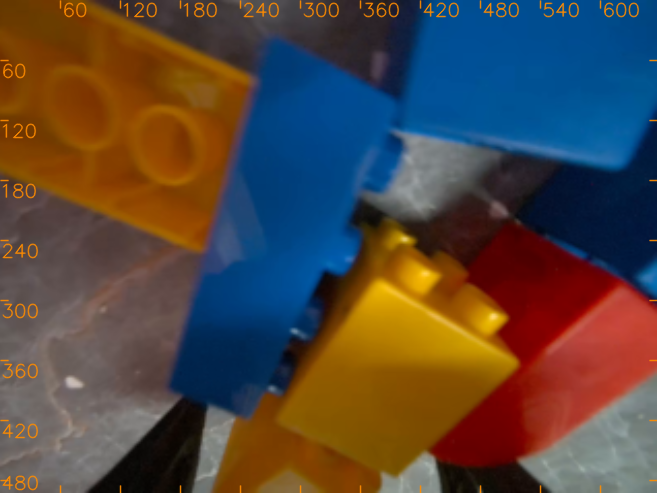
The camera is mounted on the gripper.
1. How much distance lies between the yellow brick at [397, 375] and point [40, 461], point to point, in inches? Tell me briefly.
~6.6 inches
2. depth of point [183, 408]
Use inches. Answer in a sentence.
It's roughly 3.1 inches from the lens.
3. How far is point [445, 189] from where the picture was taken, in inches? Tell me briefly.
About 2.9 inches.
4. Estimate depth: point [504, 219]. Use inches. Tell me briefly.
Approximately 3.0 inches.
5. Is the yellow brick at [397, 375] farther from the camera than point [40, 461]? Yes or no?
no
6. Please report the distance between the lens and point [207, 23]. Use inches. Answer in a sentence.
Its depth is about 2.4 inches.
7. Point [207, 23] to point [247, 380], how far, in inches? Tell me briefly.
About 2.8 inches.
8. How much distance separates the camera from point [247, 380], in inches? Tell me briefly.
2.2 inches.
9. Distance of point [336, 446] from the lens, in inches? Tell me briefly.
Around 2.4 inches.
